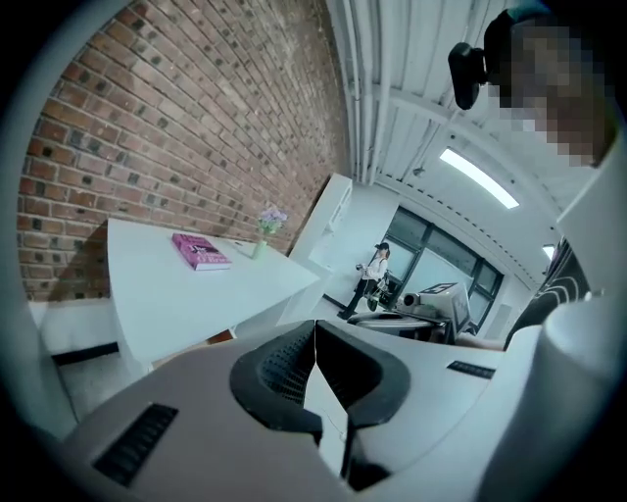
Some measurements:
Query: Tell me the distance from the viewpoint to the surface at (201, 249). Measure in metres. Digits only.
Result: 0.53
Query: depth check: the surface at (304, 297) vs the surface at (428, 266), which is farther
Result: surface at (428, 266)
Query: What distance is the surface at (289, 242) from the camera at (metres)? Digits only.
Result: 2.03
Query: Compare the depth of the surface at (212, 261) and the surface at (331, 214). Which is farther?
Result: surface at (331, 214)
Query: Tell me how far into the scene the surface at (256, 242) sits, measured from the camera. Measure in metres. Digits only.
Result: 1.36
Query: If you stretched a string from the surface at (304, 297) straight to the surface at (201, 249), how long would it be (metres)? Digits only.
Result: 1.62
